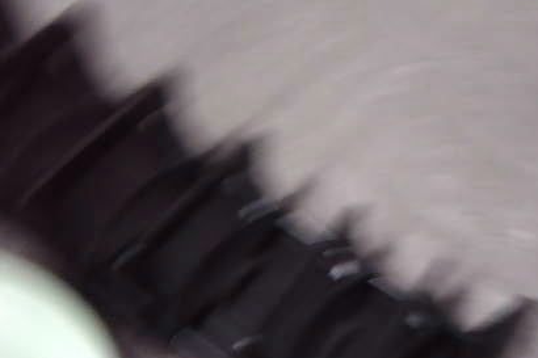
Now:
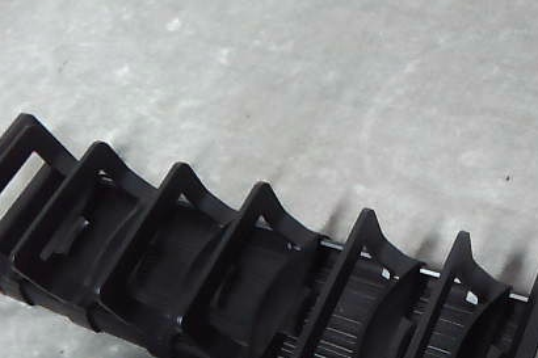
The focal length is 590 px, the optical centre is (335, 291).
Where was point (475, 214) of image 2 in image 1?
[432, 238]
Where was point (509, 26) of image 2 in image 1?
[501, 69]
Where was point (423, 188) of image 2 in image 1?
[388, 195]
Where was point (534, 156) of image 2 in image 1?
[495, 201]
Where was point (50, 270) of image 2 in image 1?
out of view
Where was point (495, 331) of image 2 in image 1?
out of view
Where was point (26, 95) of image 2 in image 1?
out of view
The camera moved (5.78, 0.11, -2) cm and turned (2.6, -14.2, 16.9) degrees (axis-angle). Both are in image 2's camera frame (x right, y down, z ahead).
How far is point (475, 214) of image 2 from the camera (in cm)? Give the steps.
Same point in image 1: (432, 238)
Lens distortion: small
Corrected for the turn = (432, 238) rotated by (-2.6, 14.2, -16.9) degrees = (571, 212)
Disparity in x = 571 − 475 = 96 px
Pixels from centre = 571 − 335 = 236 px
Depth = (focal length × move right − pixels from centre × move ahead) ÷ disparity = (590 × 5.78 − 236 × (-2)) ÷ 96 = (3410.2 − (-472)) ÷ 96 = 3882.2 ÷ 96 = 40.4 cm
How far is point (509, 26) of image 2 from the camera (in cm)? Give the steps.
Same point in image 1: (501, 69)
Lens distortion: small
Corrected for the turn = (501, 69) rotated by (-2.6, 14.2, -16.9) degrees = (590, 16)
Disparity in x = 590 − 509 = 81 px
Pixels from centre = 590 − 335 = 255 px
Depth = (focal length × move right − pixels from centre × move ahead) ÷ disparity = (590 × 5.78 − 255 × (-2)) ÷ 81 = (3410.2 − (-510)) ÷ 81 = 3920.2 ÷ 81 = 48.4 cm
